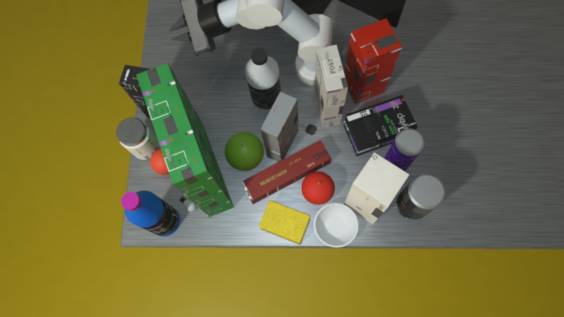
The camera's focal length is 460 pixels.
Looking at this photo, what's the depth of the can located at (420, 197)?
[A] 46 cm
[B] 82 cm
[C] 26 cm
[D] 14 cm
B
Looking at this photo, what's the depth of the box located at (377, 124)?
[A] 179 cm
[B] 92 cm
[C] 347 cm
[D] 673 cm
B
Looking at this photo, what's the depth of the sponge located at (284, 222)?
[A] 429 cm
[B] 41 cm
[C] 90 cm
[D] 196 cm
C
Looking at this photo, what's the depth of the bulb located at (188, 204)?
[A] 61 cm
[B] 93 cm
B
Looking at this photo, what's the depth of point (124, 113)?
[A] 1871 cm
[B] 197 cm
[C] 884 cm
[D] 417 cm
B
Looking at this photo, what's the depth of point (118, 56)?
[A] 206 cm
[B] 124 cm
A
